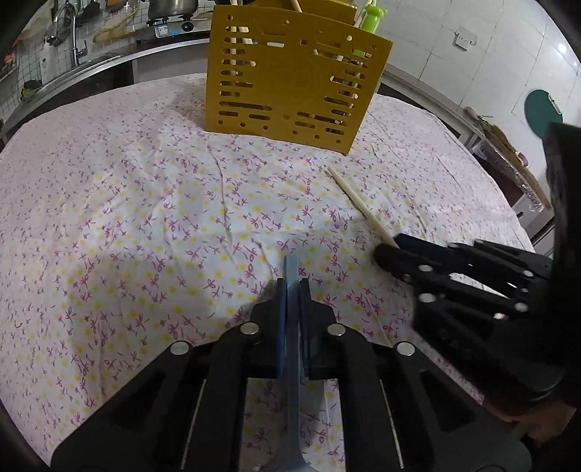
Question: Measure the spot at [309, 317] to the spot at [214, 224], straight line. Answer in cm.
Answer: 8.5 centimetres

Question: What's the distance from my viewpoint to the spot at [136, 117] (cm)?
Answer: 18.9 centimetres

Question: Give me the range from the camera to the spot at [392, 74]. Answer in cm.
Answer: 77.1 centimetres

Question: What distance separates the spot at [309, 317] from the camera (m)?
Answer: 0.087 metres

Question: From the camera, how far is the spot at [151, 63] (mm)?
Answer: 553 millimetres

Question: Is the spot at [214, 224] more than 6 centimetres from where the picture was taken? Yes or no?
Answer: yes

